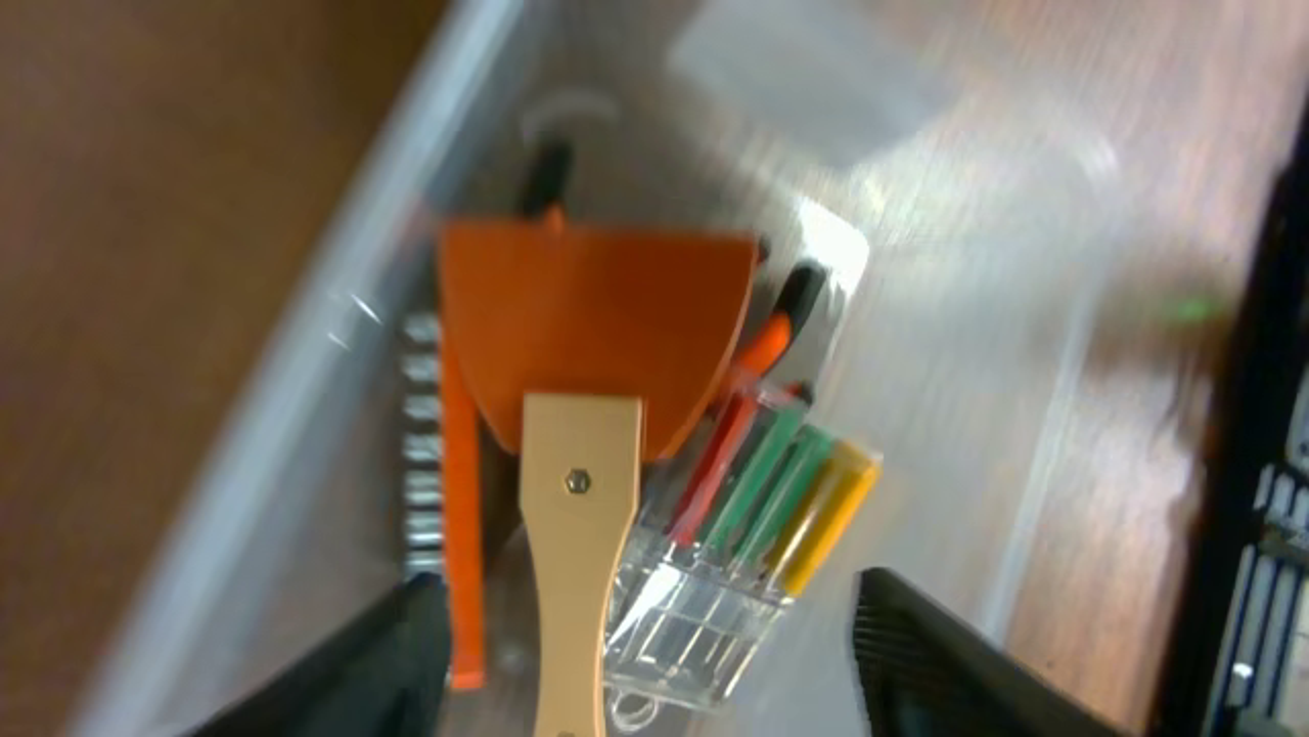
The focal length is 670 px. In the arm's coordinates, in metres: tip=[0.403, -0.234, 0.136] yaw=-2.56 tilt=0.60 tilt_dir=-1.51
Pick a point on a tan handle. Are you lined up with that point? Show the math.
Tan handle: at (579, 480)
Going straight down, the gripper lands at: (537, 506)
Offset right in the image ≈ 0.011 m
Offset up in the image ≈ 0.008 m
Image right, in the arm's axes = (cos(yaw), sin(yaw)) = (cos(-2.56), sin(-2.56)) = (-0.836, -0.549)
Image up, in the arm's axes = (-sin(yaw), cos(yaw)) = (0.549, -0.836)
Move = offset right × image right + offset up × image up = 0.011 × (-0.836, -0.549) + 0.008 × (0.549, -0.836) = (-0.005, -0.013) m
New position = tip + move = (0.403, -0.234) + (-0.005, -0.013) = (0.398, -0.247) m
Length of the move = √((-0.005)² + (-0.013)²) = 0.014 m
Lined up (within 0.02 m)? 0.014 < 0.02, so yes
